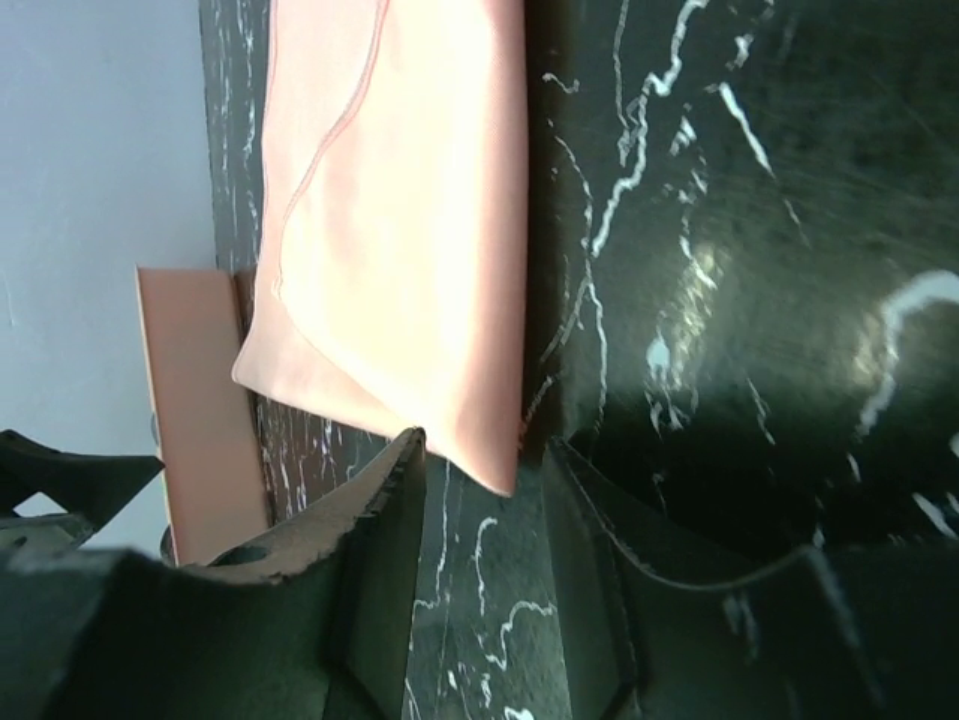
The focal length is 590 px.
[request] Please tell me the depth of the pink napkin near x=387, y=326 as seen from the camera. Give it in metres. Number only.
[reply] 0.196
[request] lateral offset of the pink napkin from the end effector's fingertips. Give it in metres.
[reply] 0.031 left
